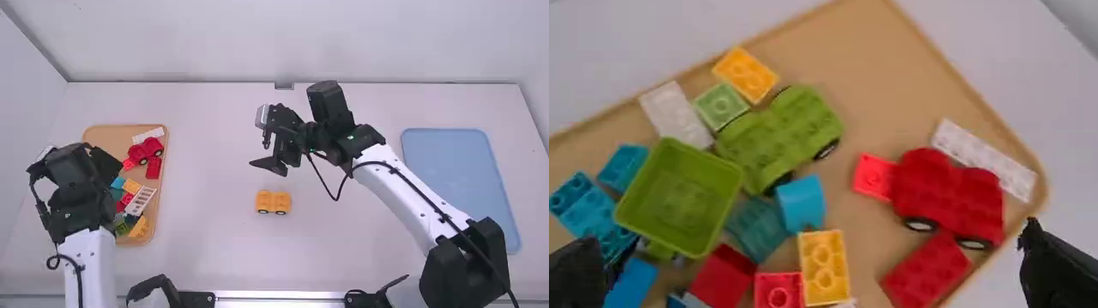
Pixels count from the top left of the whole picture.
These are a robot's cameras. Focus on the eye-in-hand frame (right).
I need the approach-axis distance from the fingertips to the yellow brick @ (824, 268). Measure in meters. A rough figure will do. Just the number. 0.15
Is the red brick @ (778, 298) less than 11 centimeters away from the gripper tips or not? No
